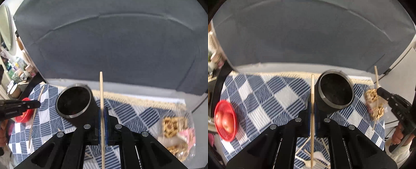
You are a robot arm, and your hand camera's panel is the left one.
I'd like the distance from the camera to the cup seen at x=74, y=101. 26.3 cm
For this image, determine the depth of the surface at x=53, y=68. 47.2 cm
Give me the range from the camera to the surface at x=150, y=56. 26.3 cm
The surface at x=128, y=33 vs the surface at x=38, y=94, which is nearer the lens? The surface at x=128, y=33
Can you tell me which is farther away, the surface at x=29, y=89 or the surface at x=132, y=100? The surface at x=29, y=89
